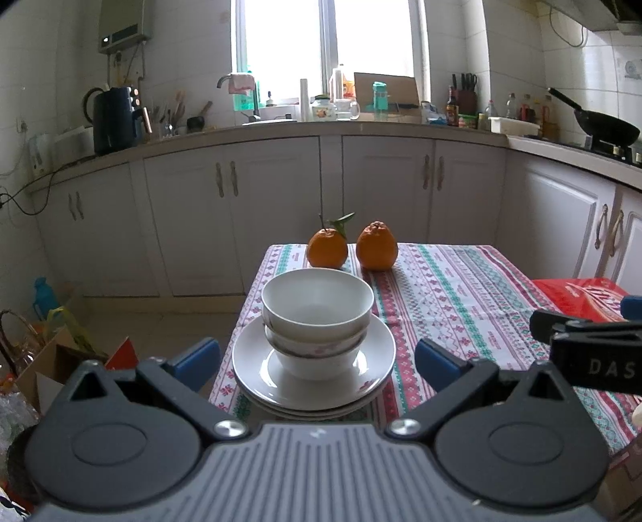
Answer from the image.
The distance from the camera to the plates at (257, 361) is 0.330 m.
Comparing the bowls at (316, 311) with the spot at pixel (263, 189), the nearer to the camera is the bowls at (316, 311).
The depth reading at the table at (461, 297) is 0.482 m.
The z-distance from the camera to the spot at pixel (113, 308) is 1.386 m.
